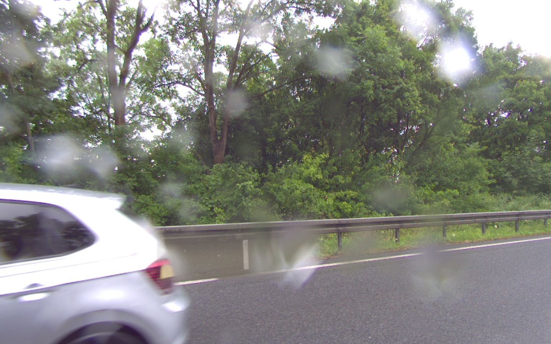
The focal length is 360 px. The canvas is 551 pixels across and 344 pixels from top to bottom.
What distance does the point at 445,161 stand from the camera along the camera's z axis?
16.3 meters

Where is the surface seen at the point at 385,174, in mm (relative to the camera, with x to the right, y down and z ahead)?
(4148, 105, 13558)

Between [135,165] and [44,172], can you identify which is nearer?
[44,172]

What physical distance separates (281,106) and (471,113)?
1447 cm

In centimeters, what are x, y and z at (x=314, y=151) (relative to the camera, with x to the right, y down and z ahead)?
(136, -70, 1274)

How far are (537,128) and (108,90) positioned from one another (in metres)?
21.1

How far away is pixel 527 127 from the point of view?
19.6m

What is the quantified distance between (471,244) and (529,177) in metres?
13.0

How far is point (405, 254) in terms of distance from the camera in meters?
7.59

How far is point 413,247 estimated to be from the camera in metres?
8.64

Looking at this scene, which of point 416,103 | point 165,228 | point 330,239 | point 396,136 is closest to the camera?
point 165,228

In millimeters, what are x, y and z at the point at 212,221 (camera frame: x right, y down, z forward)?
(-470, 360, 2624)

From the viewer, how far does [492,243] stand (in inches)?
368

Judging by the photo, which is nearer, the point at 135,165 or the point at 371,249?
the point at 371,249

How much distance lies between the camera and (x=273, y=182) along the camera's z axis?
10733 mm

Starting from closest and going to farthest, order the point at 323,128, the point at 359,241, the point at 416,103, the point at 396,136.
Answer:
the point at 359,241, the point at 416,103, the point at 323,128, the point at 396,136

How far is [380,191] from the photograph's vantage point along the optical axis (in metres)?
13.9

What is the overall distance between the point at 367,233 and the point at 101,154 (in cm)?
827

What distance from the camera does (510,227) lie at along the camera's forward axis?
41.4 ft

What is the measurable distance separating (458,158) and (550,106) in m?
6.04

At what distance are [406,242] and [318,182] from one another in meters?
4.24

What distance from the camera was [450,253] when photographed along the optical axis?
7915mm
